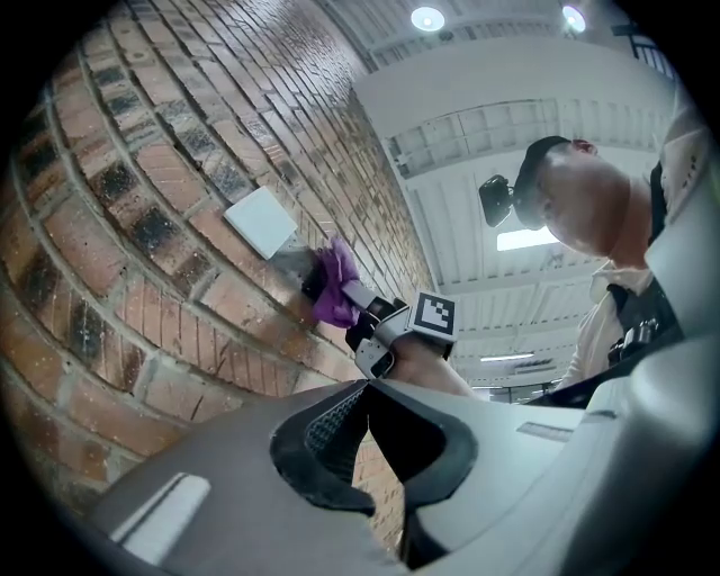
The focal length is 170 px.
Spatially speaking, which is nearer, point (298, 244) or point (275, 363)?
point (275, 363)

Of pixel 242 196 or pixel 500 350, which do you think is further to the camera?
pixel 500 350

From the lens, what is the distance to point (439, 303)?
0.228 meters

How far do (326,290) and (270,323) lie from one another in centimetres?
10.8

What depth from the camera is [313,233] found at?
324mm

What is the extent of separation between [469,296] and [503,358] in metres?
1.944

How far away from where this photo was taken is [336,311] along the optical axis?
27.7 cm

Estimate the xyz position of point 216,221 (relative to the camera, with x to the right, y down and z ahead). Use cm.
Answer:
(-18.6, -8.5, 17.2)

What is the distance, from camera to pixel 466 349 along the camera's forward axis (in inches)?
99.39

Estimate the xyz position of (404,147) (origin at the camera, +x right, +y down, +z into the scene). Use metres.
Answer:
(0.342, -1.099, 1.095)

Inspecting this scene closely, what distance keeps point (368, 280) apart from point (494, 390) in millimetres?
4225

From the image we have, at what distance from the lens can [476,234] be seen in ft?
4.654

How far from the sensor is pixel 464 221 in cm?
136.4

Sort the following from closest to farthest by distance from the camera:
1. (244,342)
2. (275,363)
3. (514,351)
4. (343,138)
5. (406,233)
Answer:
(244,342) < (275,363) < (343,138) < (406,233) < (514,351)

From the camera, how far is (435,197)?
127.7 cm

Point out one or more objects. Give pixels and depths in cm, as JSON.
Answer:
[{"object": "cloth", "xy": [334, 281], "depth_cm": 28.8}]

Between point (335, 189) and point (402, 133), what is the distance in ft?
3.829

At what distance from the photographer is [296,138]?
0.300 meters
